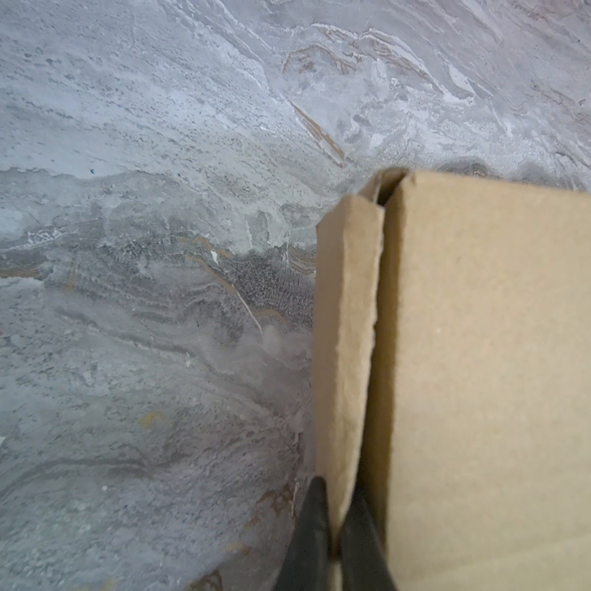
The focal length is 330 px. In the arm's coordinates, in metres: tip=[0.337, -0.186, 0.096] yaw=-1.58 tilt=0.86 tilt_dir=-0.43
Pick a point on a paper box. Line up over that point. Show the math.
Paper box: pixel (587, 382)
Where the gripper would land: (257, 461)
Error right in the picture ~ 0.062 m
Error up in the picture ~ 0.028 m
Picture right, in the arm's axes = (cos(yaw), sin(yaw)) = (cos(-1.58), sin(-1.58)) = (-0.009, -1.000)
Picture up, in the arm's axes = (-sin(yaw), cos(yaw)) = (1.000, -0.009)
Move = error right * picture right + error up * picture up = 0.062 * (-0.009, -1.000) + 0.028 * (1.000, -0.009) = (0.027, -0.062) m
New position = tip + move = (0.337, -0.186) + (0.027, -0.062) = (0.364, -0.248) m
Distance to move = sqrt(0.027**2 + (-0.062)**2) = 0.068 m
Lined up to begin with (within 0.02 m)? 0.068 >= 0.02, so no
